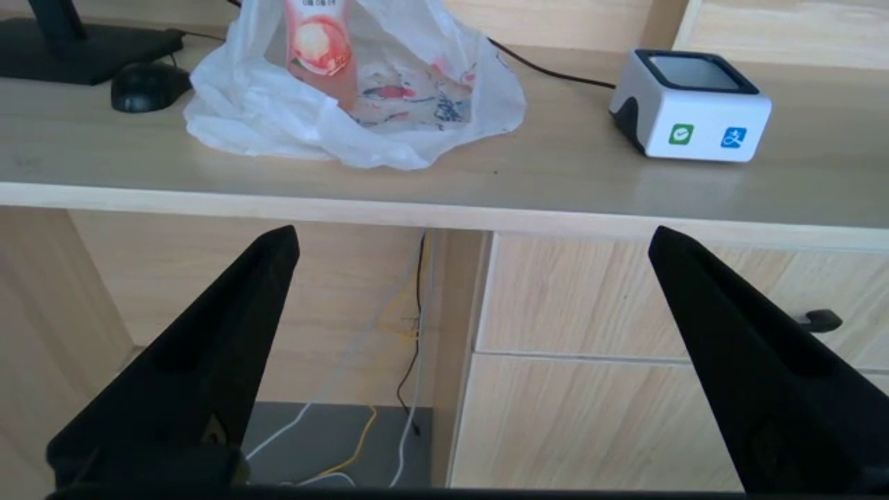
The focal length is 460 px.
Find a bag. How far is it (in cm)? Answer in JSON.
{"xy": [439, 102], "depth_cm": 46.8}
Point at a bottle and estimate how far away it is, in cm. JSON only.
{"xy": [320, 43], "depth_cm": 40.1}
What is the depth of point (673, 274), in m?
0.121
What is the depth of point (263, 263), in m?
0.108
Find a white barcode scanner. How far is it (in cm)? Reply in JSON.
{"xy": [689, 110], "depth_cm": 38.0}
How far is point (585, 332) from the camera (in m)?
0.401
